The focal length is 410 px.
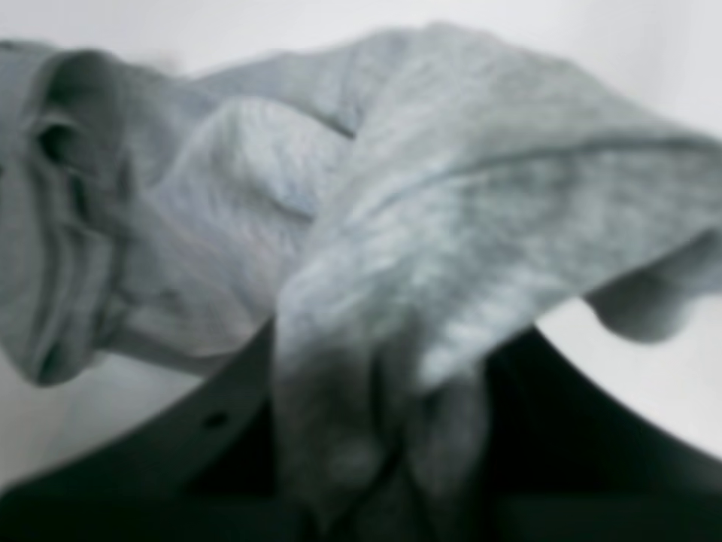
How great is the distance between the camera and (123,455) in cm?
5.4

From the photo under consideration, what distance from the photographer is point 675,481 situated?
0.142 ft

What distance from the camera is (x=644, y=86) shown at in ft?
0.644

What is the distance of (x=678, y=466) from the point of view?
45 mm

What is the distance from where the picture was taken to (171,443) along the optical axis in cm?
5.6

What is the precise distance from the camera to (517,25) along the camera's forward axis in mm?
220

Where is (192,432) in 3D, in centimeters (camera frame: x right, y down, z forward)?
(-2.3, 2.2, 5.9)

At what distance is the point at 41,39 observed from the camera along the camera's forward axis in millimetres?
321

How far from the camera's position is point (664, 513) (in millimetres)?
37

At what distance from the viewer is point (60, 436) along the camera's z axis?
301 mm
